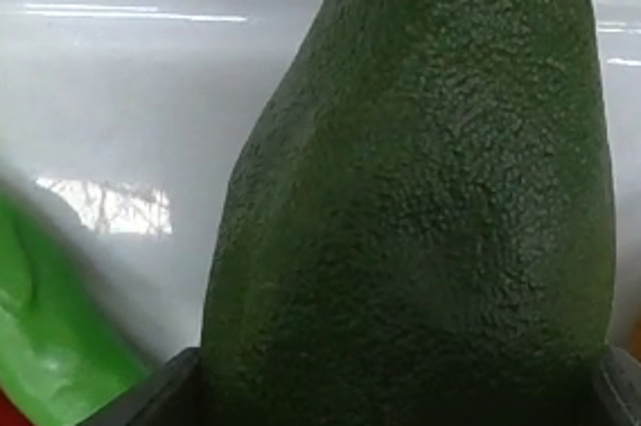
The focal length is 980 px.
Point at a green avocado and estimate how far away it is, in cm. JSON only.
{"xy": [411, 269], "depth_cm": 11.0}
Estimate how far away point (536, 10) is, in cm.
11.3
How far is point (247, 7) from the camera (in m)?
0.167
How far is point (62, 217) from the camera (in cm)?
17.6
